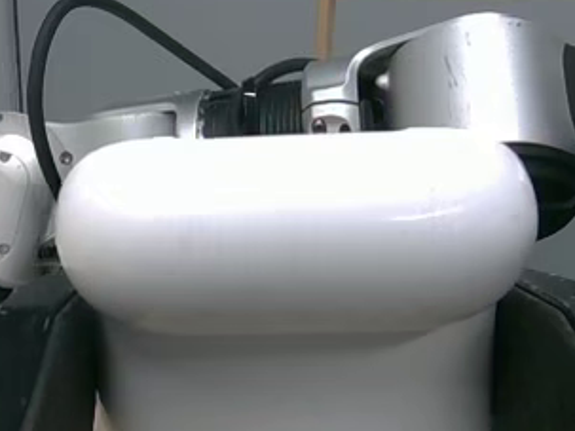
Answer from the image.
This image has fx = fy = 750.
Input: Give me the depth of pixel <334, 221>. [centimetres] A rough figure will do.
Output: 8 centimetres, roughly.
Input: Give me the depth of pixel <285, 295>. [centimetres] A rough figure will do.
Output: 8 centimetres, roughly.
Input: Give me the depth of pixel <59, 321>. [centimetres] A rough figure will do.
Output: 8 centimetres, roughly.
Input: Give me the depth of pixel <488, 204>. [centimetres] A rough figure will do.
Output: 8 centimetres, roughly.
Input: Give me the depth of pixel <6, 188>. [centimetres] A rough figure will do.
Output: 28 centimetres, roughly.
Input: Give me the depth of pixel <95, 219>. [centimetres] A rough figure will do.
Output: 8 centimetres, roughly.
